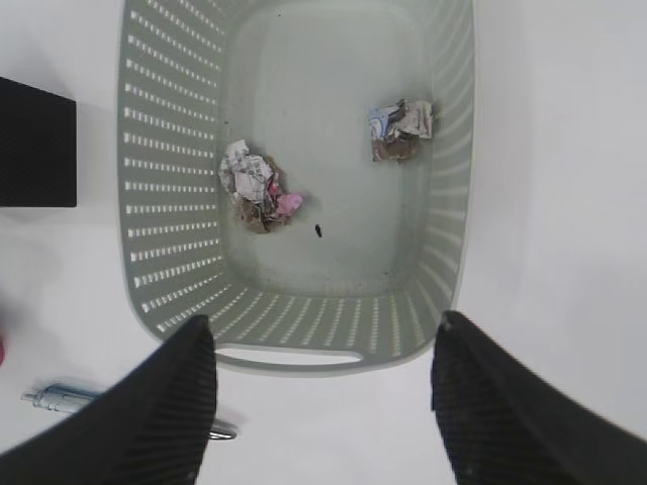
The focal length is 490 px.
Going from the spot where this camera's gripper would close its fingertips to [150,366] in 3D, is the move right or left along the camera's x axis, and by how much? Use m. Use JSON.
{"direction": "left", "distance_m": 0.031}

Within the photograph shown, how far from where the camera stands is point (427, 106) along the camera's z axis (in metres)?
0.280

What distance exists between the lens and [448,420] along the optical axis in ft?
0.353

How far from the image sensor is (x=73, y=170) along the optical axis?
0.333m

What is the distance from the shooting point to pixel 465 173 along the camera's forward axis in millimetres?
213

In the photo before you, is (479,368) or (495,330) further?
(495,330)

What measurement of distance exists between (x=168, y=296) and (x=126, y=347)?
0.107 meters

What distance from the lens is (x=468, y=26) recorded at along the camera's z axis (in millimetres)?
216

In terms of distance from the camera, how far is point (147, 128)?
9.83 inches

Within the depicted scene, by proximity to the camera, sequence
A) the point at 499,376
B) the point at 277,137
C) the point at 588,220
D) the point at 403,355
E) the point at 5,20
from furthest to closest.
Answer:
the point at 5,20 > the point at 277,137 > the point at 588,220 > the point at 403,355 > the point at 499,376

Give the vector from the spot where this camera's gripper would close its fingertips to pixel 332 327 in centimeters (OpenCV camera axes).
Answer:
(0.4, 2.9, 13.9)

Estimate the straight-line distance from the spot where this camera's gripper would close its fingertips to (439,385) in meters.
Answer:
0.030

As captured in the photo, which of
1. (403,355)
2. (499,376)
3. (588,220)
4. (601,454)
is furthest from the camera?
(588,220)

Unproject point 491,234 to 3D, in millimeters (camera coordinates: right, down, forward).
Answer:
(96, 7, 289)

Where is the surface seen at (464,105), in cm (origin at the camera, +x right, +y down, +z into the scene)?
(6.3, -5.4, 22.6)

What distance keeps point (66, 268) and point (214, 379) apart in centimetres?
26.8

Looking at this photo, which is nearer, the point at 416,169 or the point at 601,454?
the point at 601,454

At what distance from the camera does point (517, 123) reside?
28.5cm

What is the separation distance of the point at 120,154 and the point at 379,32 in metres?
0.167

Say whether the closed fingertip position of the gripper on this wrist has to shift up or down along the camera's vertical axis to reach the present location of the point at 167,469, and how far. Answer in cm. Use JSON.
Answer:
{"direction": "down", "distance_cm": 1.7}

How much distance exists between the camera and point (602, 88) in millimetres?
277

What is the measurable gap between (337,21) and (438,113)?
0.086 m

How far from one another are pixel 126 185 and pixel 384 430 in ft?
0.670

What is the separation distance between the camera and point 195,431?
10.3cm

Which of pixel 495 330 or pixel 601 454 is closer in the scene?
pixel 601 454

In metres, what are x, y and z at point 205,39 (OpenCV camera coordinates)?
(-0.071, -0.108, 0.294)

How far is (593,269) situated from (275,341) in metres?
0.181
